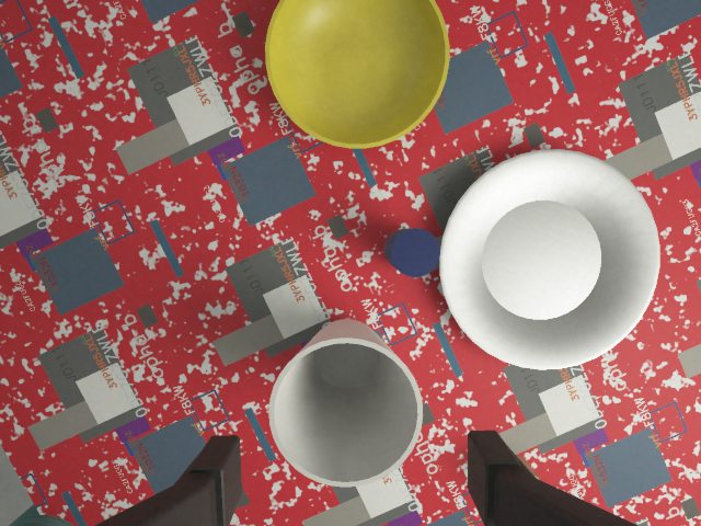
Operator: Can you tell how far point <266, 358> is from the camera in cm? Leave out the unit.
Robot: 32.3
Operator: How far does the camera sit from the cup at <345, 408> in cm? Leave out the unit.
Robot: 29.4
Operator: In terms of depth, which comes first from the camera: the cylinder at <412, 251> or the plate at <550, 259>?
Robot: cylinder
